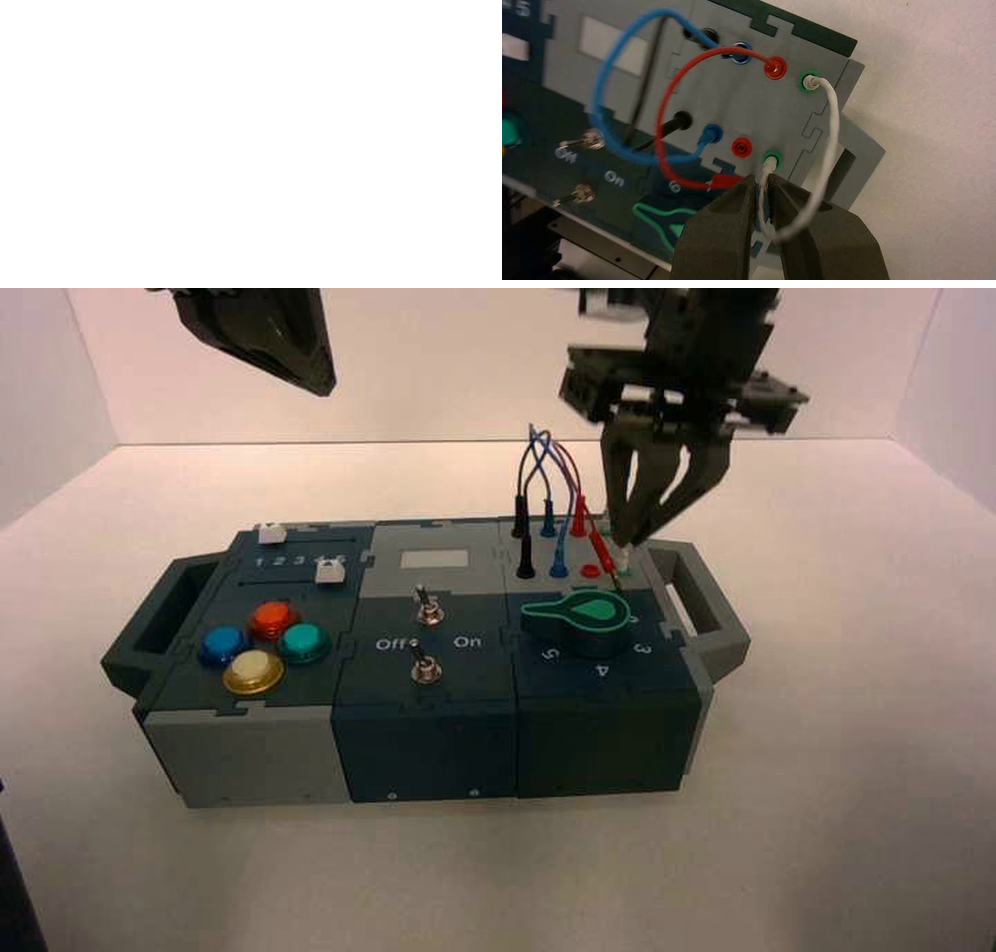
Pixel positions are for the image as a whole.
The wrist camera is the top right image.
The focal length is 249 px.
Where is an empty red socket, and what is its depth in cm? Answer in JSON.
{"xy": [740, 147], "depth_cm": 16.3}
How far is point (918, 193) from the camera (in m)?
0.24
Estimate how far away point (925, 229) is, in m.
0.25
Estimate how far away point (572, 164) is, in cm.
20.0
